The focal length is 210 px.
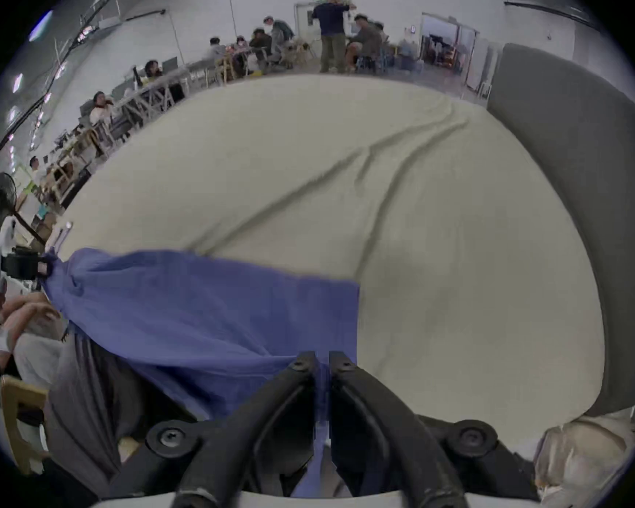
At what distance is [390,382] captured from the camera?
0.588ft

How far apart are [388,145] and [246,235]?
35.7cm

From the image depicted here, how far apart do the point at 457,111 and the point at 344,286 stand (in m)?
0.942

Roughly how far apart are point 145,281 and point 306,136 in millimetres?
439

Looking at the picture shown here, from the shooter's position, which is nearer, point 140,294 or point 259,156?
point 140,294

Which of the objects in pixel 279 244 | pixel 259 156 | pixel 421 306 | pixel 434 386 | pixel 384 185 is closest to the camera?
pixel 434 386

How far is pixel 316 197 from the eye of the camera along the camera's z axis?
0.318 meters

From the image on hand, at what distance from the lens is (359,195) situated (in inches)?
12.51

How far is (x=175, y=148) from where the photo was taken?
49.4cm

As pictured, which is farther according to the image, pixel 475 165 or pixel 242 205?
pixel 475 165

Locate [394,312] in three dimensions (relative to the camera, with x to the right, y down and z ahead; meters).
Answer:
(0.088, 0.065, 0.219)

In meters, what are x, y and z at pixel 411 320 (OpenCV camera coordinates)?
(0.107, 0.075, 0.212)

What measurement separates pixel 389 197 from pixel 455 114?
2.316 feet

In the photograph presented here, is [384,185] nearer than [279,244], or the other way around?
[279,244]

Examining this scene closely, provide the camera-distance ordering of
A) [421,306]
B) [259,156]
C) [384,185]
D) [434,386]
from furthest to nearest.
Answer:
[259,156] > [384,185] > [421,306] > [434,386]

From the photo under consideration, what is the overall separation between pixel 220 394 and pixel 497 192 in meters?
0.586

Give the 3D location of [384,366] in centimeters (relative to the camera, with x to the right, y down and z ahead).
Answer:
(7.0, 11.7, 18.9)

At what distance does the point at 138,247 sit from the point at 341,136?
484 millimetres

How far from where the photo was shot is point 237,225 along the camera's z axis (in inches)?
11.57

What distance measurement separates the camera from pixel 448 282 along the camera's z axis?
0.233 meters

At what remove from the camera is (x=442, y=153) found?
398mm

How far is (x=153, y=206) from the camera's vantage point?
346 mm

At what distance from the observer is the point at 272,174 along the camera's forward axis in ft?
1.179
